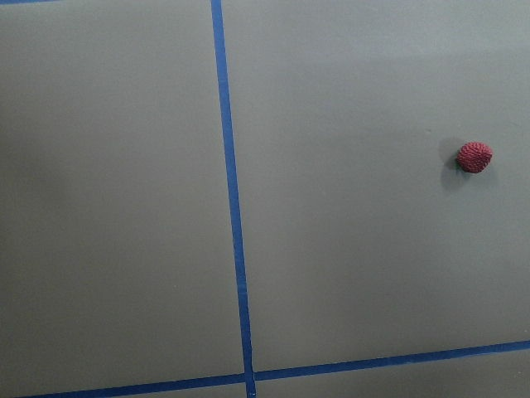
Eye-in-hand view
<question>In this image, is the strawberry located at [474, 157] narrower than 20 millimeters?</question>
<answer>No.</answer>
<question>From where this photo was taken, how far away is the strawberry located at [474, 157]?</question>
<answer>~37.3 centimeters.</answer>
